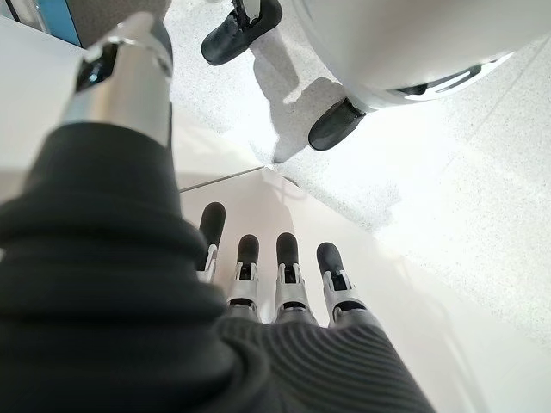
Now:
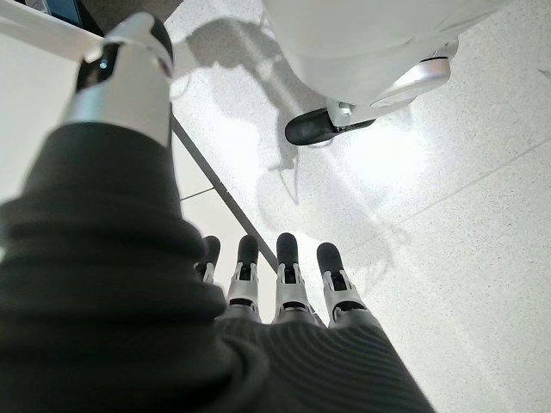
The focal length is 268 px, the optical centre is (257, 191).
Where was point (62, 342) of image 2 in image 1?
on the gripper
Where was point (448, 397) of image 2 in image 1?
out of view
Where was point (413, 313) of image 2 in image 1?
[527, 225]
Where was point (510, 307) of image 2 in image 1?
out of view
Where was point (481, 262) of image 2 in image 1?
out of view
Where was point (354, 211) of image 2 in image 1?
[419, 140]
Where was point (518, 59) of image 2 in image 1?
out of view
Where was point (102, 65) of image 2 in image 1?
on the gripper
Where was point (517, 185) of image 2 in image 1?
out of view
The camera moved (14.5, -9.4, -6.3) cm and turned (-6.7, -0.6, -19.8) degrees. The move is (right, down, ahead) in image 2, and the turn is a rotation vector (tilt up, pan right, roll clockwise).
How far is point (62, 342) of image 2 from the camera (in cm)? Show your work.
Same point in image 1: it moves with the camera, so can't triangulate
Depth by eye: about 4.0 cm
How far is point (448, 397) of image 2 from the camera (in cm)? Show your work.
Same point in image 1: out of view, so can't triangulate
Depth by eye: about 64.1 cm
